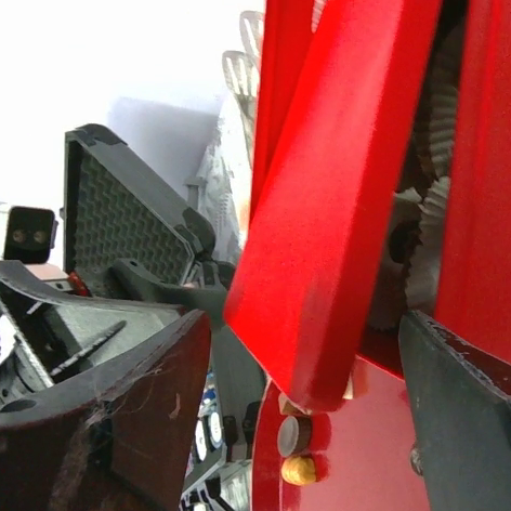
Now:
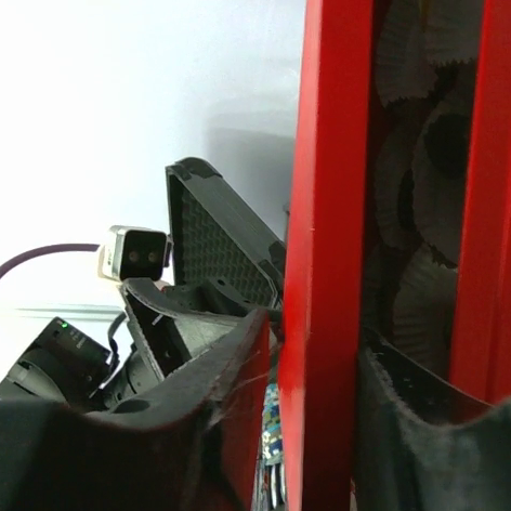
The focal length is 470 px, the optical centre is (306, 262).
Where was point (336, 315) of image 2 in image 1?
moved
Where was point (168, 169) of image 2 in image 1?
[68, 134]
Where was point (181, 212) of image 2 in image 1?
[78, 183]
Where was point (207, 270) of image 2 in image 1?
[105, 245]
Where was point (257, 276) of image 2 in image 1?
[167, 244]
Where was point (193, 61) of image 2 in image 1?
[97, 22]
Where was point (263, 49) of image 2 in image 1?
[172, 17]
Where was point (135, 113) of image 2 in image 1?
[27, 73]
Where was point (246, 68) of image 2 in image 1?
[153, 36]
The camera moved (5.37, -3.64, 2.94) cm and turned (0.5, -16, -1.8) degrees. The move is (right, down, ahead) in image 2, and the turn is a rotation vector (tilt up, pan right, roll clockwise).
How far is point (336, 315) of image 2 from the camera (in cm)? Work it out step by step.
Same point in image 1: it moved, so can't triangulate
Depth by eye ≈ 10.2 cm
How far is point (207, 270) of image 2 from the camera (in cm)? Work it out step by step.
Same point in image 1: (105, 245)
Lens distortion: small
Corrected for the turn = (105, 245) rotated by (-0.5, 16, 1.8) degrees = (248, 246)
Shift in x = 248 - 207 = 41 px
Pixels from centre = 248 - 306 = -58 px
Depth = (focal length * move right - pixels from centre * move ahead) / shift = (470 * 5.37 - (-58) * 2.94) / 41 = (2523.9 - (-170.52)) / 41 = 2694.42 / 41 = 65.7 cm
